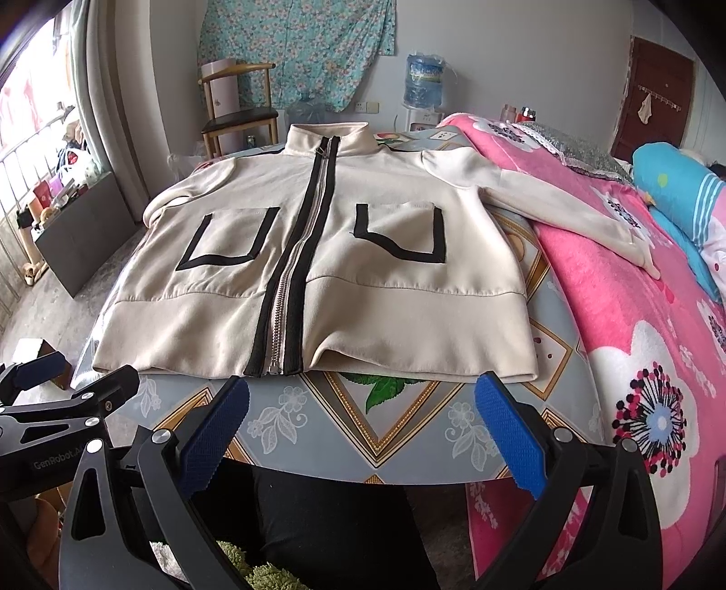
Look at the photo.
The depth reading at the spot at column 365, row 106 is 1674 millimetres.
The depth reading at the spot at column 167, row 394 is 190 millimetres.
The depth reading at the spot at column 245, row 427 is 185 millimetres.
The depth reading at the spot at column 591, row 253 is 298 millimetres.
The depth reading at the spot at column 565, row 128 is 1643 millimetres.
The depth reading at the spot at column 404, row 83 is 1535 millimetres.
